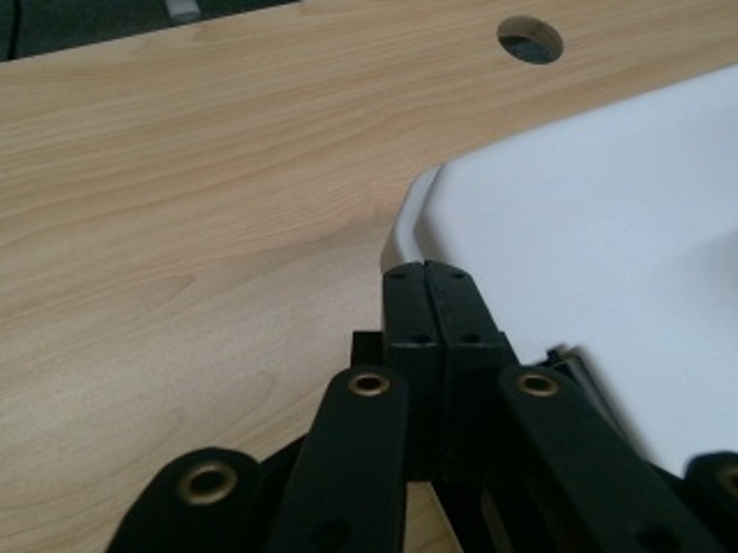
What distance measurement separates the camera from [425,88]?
325mm

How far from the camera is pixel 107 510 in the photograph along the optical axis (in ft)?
0.665

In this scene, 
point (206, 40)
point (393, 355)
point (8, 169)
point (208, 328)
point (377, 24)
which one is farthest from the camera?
point (377, 24)

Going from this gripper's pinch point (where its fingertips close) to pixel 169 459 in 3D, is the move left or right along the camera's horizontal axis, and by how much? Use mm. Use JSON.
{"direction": "left", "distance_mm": 96}

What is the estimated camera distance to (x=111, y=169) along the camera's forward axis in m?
0.271

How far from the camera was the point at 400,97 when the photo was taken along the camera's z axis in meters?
0.319

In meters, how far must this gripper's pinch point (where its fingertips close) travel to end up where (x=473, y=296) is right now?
0.022

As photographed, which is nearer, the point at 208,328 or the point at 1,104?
the point at 208,328

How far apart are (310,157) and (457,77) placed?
0.398ft

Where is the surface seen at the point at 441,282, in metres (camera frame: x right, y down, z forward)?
(0.014, 0.001, 0.098)

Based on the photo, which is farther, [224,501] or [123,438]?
[123,438]

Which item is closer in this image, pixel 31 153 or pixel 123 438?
pixel 123 438

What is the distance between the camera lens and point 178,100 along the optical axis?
29.7 centimetres

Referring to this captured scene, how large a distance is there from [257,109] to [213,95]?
0.028 metres

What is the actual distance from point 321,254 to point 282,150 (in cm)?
7.1

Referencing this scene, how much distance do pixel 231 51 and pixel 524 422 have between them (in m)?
0.321

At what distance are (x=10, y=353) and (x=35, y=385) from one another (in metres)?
0.020

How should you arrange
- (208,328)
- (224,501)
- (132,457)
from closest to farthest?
(224,501)
(132,457)
(208,328)

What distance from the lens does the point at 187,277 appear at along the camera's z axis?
9.84 inches

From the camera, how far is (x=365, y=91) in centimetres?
31.8

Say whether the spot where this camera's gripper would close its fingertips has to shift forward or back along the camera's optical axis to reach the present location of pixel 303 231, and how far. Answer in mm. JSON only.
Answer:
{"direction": "forward", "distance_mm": 156}

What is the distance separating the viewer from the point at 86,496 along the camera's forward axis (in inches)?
8.02

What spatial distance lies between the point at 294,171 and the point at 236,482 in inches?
9.61

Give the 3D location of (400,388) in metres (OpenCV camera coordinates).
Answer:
(0.004, 0.016, 0.071)

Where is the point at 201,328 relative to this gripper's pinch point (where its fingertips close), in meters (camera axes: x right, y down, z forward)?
(-0.091, 0.017, 0.126)

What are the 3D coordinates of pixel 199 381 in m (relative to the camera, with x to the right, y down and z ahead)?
(-0.077, 0.048, 0.229)

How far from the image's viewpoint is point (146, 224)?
0.260 meters
